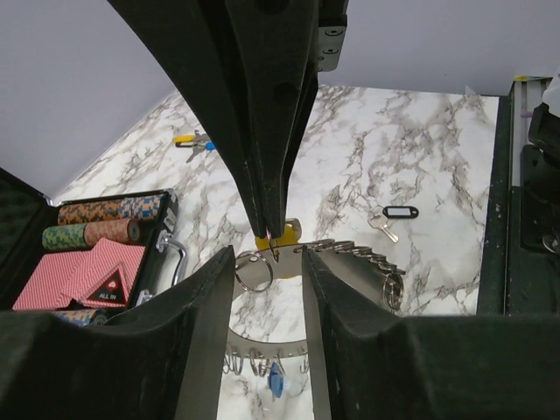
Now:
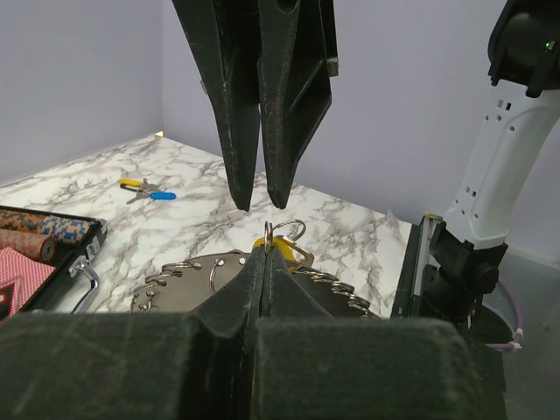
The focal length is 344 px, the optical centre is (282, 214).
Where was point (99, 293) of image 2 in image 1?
[189, 260]
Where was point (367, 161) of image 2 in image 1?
[429, 34]
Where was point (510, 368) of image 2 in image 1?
out of view
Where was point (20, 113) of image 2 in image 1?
[64, 104]
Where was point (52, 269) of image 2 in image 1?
[143, 248]
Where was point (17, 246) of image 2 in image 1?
[108, 235]
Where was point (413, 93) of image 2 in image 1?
out of view
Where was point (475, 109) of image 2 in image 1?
out of view
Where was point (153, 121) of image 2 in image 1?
hidden
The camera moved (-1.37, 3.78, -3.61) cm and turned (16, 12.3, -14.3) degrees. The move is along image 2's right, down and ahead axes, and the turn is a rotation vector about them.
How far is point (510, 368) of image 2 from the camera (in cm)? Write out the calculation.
Same point in image 1: out of view, so can't triangulate
Depth by eye ≈ 45.4 cm
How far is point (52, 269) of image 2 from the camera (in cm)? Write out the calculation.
Same point in image 1: (143, 248)
Lens distortion: small
Without the rotation = (143, 248) rotated by (-16, -12.3, 14.3) degrees = (17, 307)
Parallax in y = 307 - 269 = 38 px
Pixels from centre = 307 - 214 = 93 px
Depth = (focal length · move down - pixels from centre · move ahead) / parallax = (344 · 3.78 - 93 · (-3.61)) / 38 = (1300.32 - (-335.73)) / 38 = 1636.05 / 38 = 43.1 cm
